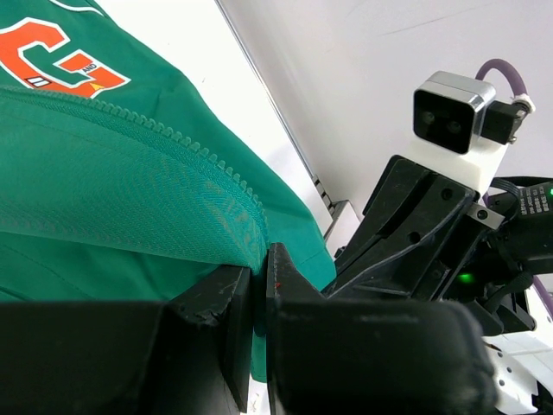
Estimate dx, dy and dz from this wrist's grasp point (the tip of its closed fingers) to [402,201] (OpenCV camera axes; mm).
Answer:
(86, -22, 67)

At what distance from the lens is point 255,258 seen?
0.12 m

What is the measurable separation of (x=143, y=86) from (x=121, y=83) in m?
0.02

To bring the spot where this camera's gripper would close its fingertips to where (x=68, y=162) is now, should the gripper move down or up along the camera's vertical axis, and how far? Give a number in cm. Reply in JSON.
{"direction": "up", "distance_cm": 3.4}

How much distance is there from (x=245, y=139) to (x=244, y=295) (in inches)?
18.39

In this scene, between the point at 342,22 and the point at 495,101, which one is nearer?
the point at 495,101

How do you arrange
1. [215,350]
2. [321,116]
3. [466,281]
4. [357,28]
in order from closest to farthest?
[215,350]
[466,281]
[357,28]
[321,116]

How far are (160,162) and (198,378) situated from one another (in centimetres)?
8.0

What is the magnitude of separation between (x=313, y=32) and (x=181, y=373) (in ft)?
2.09

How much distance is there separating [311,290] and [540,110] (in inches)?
22.25

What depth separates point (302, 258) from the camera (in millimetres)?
185

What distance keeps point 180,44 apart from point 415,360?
0.53 metres

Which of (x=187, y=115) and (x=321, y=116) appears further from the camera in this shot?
(x=321, y=116)

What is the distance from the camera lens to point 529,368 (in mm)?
367

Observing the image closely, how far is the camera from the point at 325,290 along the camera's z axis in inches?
7.44

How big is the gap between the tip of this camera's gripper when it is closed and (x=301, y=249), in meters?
0.04

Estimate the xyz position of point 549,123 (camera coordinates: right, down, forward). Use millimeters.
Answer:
(395, -127, 486)

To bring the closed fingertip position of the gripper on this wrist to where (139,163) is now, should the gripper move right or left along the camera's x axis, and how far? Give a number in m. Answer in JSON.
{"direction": "left", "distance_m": 0.041}

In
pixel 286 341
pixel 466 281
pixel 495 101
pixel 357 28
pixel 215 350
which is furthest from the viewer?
pixel 357 28

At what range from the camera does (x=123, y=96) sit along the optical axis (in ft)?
1.01

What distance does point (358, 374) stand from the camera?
0.098 ft

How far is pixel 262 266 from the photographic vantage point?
0.384 feet

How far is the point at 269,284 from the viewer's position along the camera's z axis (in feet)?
0.31

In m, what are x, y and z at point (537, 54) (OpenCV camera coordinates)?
(0.353, -0.211, 0.454)

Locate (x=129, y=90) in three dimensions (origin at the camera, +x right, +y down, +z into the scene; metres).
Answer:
(-0.138, -0.113, 0.315)

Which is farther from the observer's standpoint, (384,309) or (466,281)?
(466,281)

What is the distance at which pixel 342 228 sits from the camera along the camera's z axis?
686 millimetres
